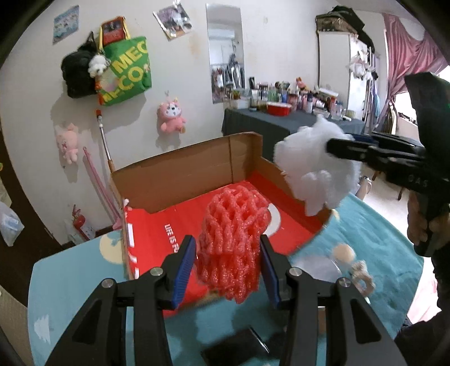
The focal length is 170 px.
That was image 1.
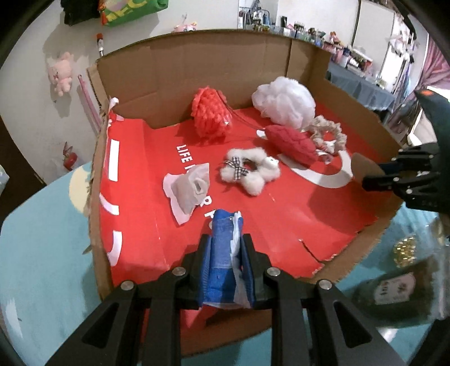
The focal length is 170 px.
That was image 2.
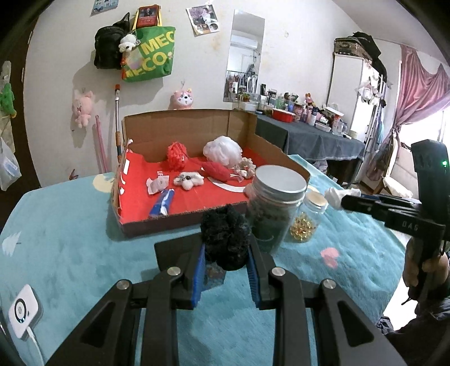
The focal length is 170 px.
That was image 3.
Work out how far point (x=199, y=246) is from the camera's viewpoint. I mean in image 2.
roughly 4.0 inches

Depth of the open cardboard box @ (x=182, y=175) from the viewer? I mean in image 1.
roughly 15.3 inches

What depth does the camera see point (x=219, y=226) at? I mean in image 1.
roughly 4.1 inches

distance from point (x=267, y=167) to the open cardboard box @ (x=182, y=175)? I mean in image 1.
roughly 8.1 inches

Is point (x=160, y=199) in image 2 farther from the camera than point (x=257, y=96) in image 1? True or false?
false

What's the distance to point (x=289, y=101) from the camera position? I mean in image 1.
roughly 42.5 inches

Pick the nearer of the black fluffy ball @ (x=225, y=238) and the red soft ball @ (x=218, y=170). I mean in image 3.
the black fluffy ball

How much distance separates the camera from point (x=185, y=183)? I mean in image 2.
roughly 6.1 inches

